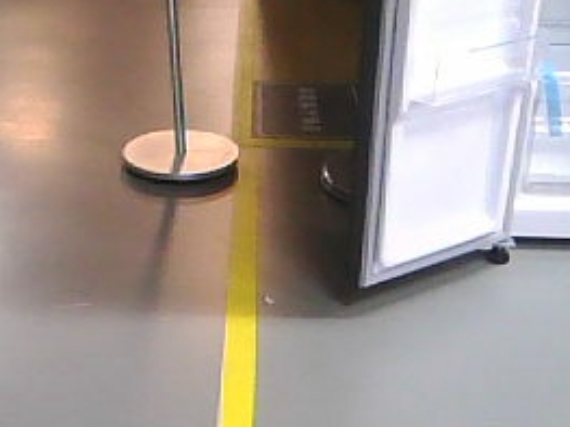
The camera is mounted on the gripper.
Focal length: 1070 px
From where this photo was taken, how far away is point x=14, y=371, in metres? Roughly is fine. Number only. 1.72
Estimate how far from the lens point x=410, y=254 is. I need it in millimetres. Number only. 1927
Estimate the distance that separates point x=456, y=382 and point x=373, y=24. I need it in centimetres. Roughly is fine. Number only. 59
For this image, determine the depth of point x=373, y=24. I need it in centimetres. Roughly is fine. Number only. 171
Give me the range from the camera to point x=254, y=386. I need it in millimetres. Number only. 1694
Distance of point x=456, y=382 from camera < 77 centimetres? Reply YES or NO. NO.
